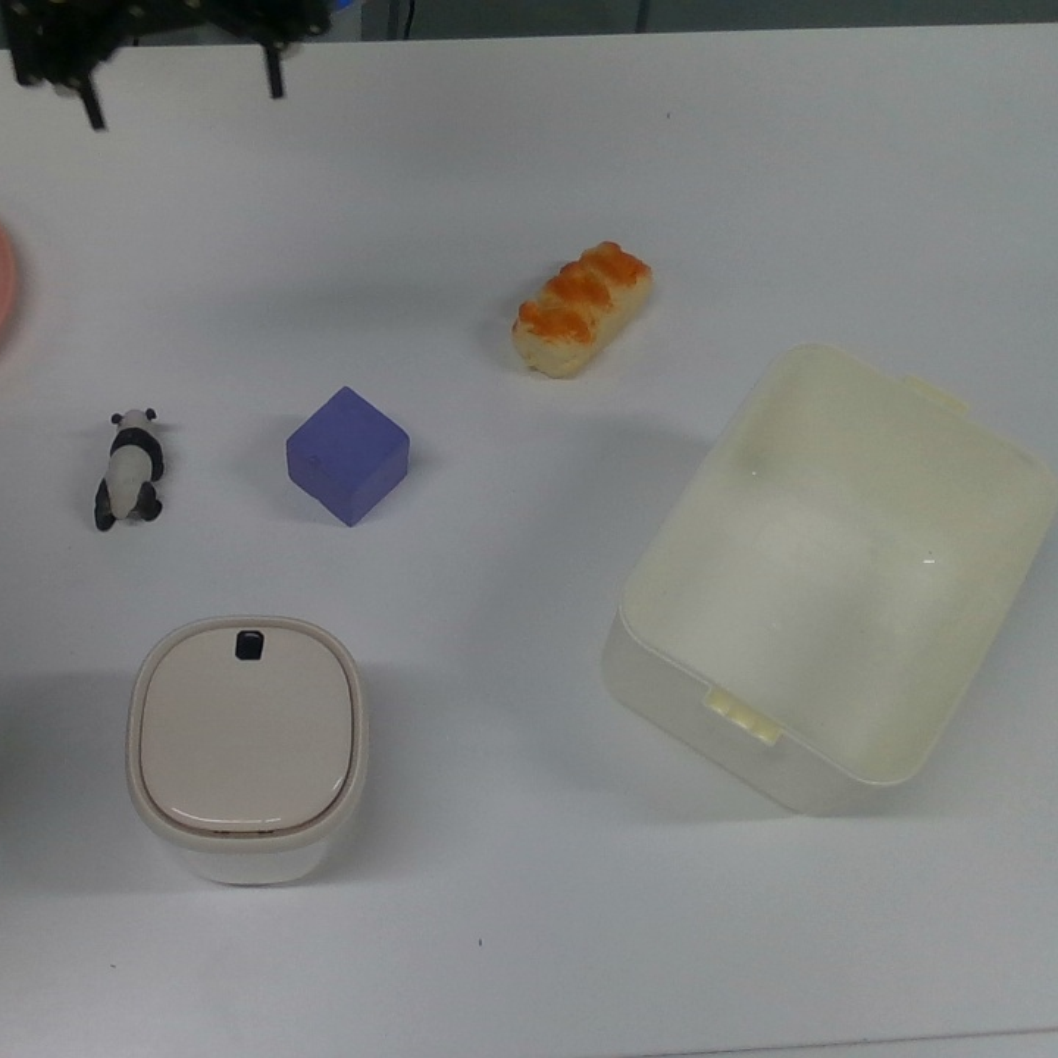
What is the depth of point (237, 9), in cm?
61.0
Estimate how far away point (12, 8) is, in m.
0.581
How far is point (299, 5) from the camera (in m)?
0.615
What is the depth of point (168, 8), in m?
0.602
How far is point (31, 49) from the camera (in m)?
0.609
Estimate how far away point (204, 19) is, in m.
0.606
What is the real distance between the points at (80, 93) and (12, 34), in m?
0.053
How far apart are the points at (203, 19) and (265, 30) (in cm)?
3.4
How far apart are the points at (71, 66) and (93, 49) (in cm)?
2.1
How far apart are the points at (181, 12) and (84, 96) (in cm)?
8.0
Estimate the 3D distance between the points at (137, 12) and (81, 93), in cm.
7.1
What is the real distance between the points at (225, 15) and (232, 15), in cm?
0.3
